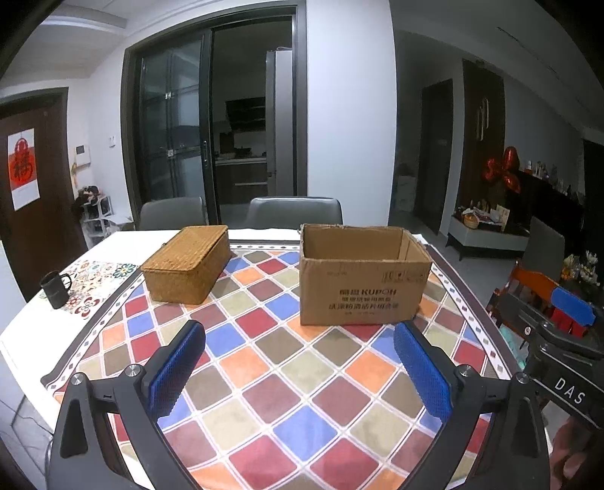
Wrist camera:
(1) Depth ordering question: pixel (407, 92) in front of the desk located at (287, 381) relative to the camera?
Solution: no
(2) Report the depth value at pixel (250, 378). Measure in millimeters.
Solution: 326 mm
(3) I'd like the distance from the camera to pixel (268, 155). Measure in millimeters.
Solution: 1665 mm
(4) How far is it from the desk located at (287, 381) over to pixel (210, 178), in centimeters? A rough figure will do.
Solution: 164 cm
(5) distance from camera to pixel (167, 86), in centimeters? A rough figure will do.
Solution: 125 cm
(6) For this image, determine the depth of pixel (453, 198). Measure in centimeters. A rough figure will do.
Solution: 220 cm
